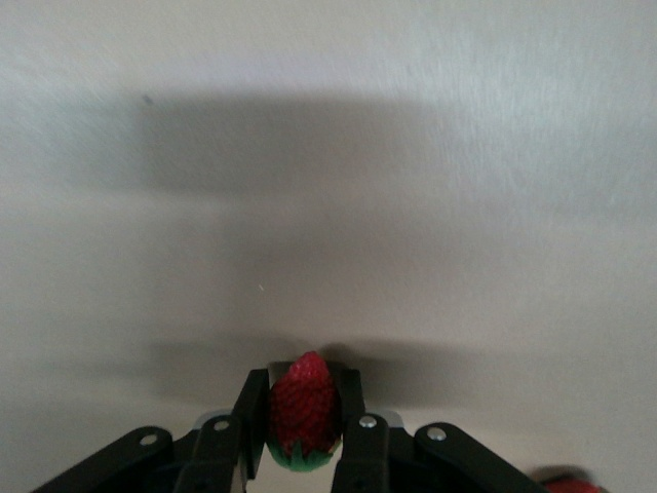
Looking through the camera, point (368, 245) is about 144 mm away.
From the lens, point (335, 51) is about 126 mm away.
Point (202, 249) lies at a distance from point (278, 312) of about 38 mm.
The image puts point (326, 53) at a depth of 127 mm.
From the viewpoint of this photo, point (408, 334) is 152 mm away.
Point (202, 249) is at a depth of 150 mm.
